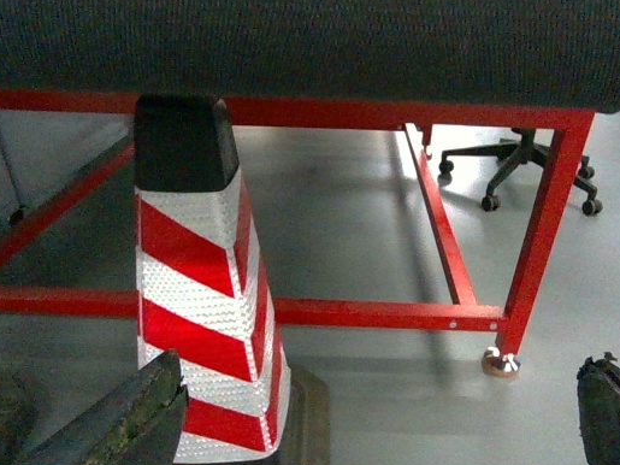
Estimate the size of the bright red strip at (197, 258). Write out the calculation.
Real size ≈ 11.9 cm
Endpoints: (140, 224), (230, 278)
Size in the image = sqrt((230 - 140)^2 + (278 - 224)^2) = 105 px
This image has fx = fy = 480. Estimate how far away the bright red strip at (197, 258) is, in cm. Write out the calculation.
Depth = focal length * real size / size in the image = 480 * 11.9 / 105 = 54.4 cm
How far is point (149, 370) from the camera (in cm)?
8.6
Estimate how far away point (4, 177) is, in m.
1.24
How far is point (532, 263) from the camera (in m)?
0.86
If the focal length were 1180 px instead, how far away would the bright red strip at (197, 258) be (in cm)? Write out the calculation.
Depth = focal length * real size / size in the image = 1180 * 11.9 / 105 = 133.7 cm
